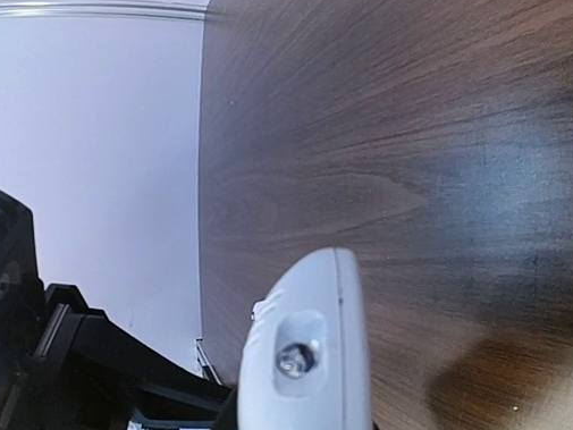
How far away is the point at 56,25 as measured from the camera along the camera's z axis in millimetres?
663

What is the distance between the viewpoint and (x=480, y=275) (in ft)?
0.416

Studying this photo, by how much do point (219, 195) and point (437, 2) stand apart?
43.5 centimetres

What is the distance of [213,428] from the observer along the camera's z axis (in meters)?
0.075

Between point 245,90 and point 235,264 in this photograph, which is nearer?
point 245,90

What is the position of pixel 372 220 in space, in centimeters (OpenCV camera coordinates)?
(4.4, 0.3, 19.3)

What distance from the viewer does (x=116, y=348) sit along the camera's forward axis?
0.126 meters

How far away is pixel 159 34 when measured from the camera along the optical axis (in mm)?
734

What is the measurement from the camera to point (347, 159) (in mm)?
214

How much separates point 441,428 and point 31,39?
3.046 ft

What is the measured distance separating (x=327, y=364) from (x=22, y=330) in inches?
4.08

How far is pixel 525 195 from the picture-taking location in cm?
10.8

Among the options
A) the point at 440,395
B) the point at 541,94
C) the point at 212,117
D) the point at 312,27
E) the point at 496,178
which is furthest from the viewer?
the point at 212,117

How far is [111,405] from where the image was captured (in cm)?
14.2

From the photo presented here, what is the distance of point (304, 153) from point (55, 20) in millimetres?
753

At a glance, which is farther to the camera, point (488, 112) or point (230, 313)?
point (230, 313)

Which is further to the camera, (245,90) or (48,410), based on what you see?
(245,90)

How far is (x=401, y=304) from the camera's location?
0.170 m

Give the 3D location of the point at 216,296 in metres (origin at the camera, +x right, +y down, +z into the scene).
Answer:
(-0.107, 0.125, 0.572)

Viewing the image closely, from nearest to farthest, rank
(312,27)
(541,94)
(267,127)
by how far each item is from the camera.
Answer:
1. (541,94)
2. (312,27)
3. (267,127)

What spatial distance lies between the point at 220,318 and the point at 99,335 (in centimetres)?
43.7

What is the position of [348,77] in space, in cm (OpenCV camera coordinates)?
(3.6, -7.8, 20.9)

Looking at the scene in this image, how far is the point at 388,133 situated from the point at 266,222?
187mm
